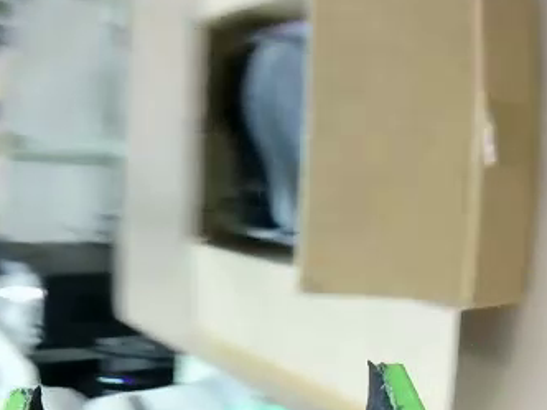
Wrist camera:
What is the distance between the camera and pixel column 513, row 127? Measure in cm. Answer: 41.3
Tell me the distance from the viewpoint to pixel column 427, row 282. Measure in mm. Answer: 395
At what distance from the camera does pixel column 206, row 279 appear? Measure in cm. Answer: 64.8
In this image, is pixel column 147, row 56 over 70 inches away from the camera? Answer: No
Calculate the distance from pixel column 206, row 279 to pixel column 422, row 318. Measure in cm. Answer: 29.0
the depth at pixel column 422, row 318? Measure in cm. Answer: 42.2
